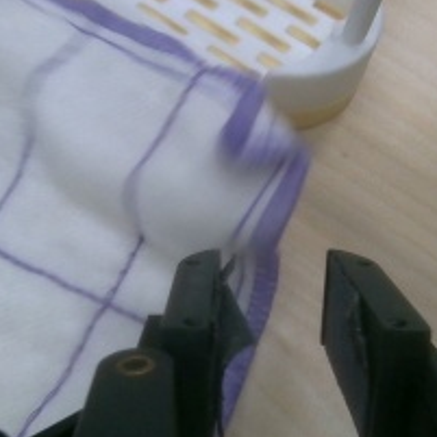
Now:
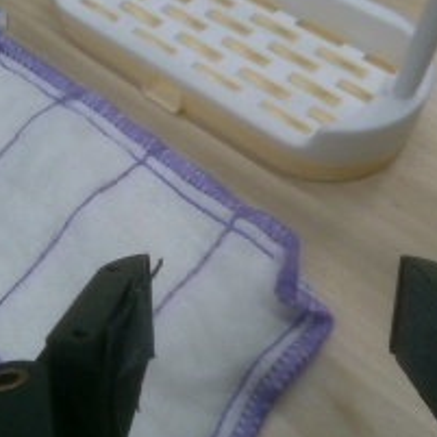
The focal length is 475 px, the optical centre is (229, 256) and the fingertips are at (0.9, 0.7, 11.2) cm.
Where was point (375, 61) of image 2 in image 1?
[324, 9]
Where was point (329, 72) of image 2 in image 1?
[278, 18]
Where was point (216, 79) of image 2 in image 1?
[162, 21]
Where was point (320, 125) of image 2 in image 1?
[269, 70]
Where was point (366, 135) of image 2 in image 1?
[314, 81]
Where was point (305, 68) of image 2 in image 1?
[254, 13]
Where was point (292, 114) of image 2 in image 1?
[241, 59]
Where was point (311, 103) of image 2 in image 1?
[260, 48]
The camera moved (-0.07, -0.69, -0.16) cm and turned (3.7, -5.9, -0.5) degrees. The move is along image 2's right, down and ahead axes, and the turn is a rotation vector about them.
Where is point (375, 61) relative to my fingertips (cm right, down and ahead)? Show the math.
Same point in image 1: (324, 9)
Lens distortion: small, but the shift is too small to rely on once the turn is undone
Depth by eye ≈ 17.5 cm
Right of the camera = (x - centre x) × depth / focal length = (375 - 229) × 17.5 / 475 = 5.4 cm
Down from the camera = (y - centre y) × depth / focal length = (61 - 256) × 17.5 / 475 = -7.2 cm
Offset = (right, down, depth) - fingertips = (5.4, -7.2, 17.5) - (0.9, 0.7, 11.2) = (4.5, -7.9, 6.3) cm
Is that point where the fingertips would close? no
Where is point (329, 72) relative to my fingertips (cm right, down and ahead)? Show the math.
Same point in image 1: (278, 18)
Lens distortion: small
Corrected for the turn = (278, 18) rotated by (-3.7, 5.9, 0.5) degrees = (328, 52)
Shift in y = 52 - 72 = -20 px
Pixels from centre = 52 - 256 = -204 px
Depth = (focal length × move down - pixels from centre × move ahead) / shift = (475 × (-0.69) - (-204) × (-0.16)) / (-20) = (-327.75 - 32.64) / (-20) = -360.39 / (-20) = 18.0 cm
Right of the camera = (x - centre x) × depth / focal length = (329 - 229) × 18.0 / 475 = 3.8 cm
Down from the camera = (y - centre y) × depth / focal length = (72 - 256) × 18.0 / 475 = -7.0 cm
Offset = (right, down, depth) - fingertips = (3.8, -7.0, 18.0) - (0.9, 0.7, 11.2) = (2.9, -7.7, 6.8) cm
Is that point where the fingertips would close? no
